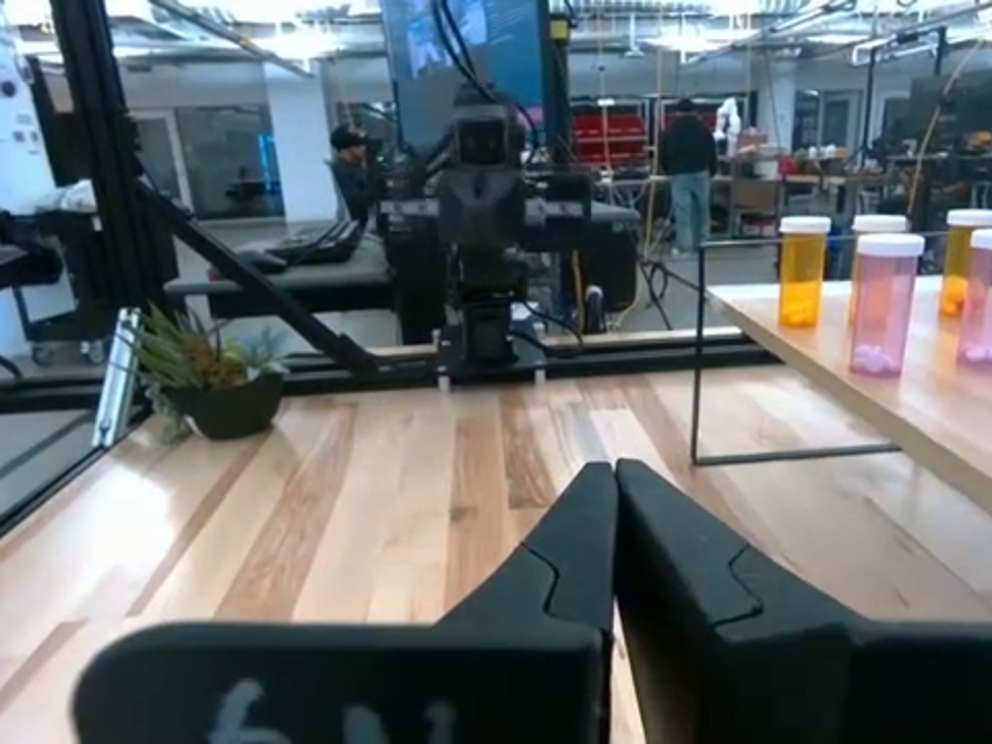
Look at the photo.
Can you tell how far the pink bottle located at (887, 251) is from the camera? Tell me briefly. 28.8 cm or so.
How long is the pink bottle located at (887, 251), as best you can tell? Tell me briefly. I'd guess 6.3 cm.
